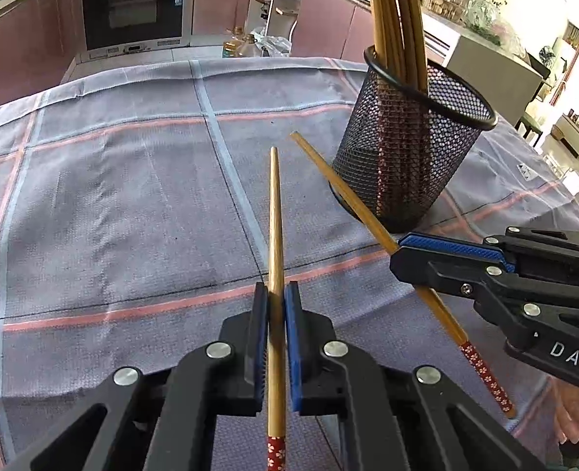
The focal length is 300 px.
point-to-point distance the tabletop @ (101, 216)–the chopstick @ (275, 241) = 11 cm.
farther target (the tabletop @ (101, 216), the spot at (36, 364)) = The tabletop @ (101, 216).
camera-to-chopstick @ (275, 241) distance = 14 cm.
range the spot at (357, 226) to the spot at (36, 364) = 21 cm.
sensor-to-spot at (357, 226) distance = 20 cm.
